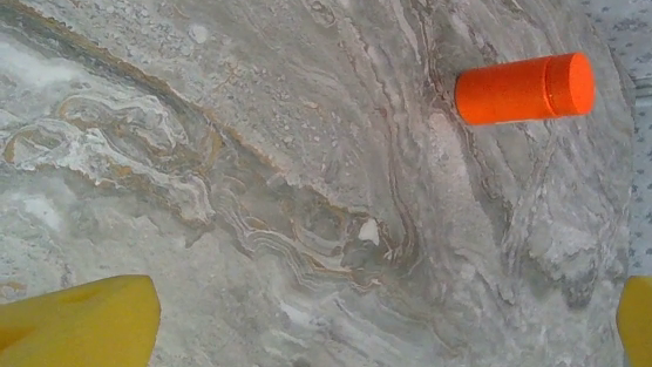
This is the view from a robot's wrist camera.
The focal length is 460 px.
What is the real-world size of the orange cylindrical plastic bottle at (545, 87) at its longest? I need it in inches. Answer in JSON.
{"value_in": 4.6}
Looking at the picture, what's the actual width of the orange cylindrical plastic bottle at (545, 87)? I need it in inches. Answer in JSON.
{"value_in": 1.9}
